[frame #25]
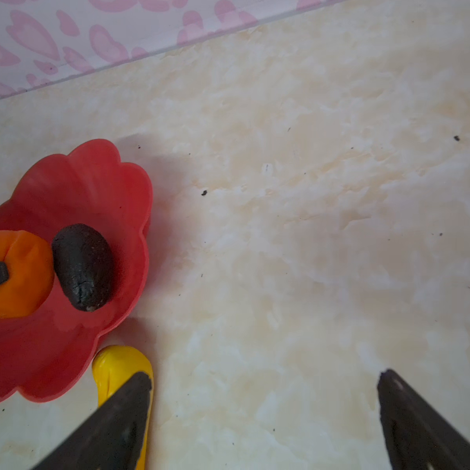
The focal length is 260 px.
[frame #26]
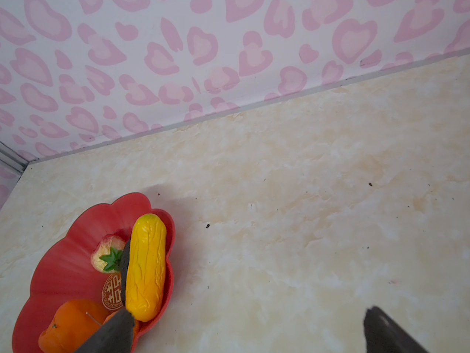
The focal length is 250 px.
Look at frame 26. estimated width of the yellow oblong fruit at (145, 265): 46 millimetres
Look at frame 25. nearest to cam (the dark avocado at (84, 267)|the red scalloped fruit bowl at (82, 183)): The dark avocado
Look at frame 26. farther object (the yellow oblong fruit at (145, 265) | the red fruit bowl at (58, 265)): The red fruit bowl
